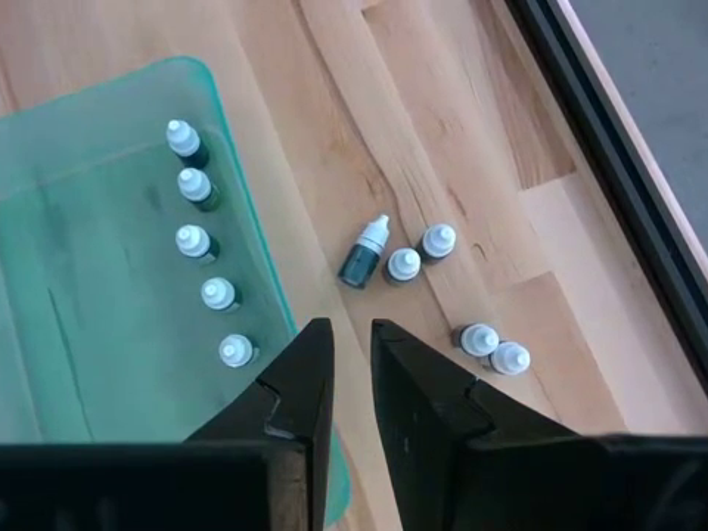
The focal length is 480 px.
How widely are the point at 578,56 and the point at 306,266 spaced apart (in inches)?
8.89

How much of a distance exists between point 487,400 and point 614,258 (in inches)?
11.30

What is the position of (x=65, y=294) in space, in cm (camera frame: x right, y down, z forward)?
(-18.7, 1.9, 29.6)

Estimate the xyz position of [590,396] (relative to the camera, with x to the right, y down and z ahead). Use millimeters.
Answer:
(142, 79, 302)

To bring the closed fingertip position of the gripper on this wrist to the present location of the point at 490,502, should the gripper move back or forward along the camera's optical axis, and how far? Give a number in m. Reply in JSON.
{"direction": "back", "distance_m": 0.054}

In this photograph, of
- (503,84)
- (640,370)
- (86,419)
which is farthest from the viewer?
(503,84)

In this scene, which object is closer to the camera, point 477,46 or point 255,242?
point 255,242

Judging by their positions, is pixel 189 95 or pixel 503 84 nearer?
pixel 189 95

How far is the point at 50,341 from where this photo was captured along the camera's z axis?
0.952 feet

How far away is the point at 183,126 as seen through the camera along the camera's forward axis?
275 mm

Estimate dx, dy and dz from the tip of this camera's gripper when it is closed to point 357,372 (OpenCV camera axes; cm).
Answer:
(0.0, 4.8, 18.8)

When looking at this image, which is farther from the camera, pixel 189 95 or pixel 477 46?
pixel 477 46

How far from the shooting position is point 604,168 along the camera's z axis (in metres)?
0.320

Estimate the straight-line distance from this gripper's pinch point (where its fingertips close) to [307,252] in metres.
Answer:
0.203

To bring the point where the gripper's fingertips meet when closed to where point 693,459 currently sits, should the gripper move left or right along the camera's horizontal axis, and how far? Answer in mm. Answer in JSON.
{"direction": "right", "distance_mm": 24}

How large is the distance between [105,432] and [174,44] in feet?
0.870

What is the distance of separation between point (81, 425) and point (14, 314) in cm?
8.5

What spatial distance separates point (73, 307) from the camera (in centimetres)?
29.5

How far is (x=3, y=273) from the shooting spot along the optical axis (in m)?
0.296

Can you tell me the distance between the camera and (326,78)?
0.329 metres

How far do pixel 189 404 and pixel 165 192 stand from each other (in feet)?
0.454

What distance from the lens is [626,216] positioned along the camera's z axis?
1.039 feet

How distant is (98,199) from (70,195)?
0.066ft

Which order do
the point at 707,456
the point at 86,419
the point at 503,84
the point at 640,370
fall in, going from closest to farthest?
the point at 707,456 → the point at 86,419 → the point at 640,370 → the point at 503,84

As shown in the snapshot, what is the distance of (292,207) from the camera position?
0.313 meters

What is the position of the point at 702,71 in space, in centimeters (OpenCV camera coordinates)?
(90.9, -50.8, 132.3)

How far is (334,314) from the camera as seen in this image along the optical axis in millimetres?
303
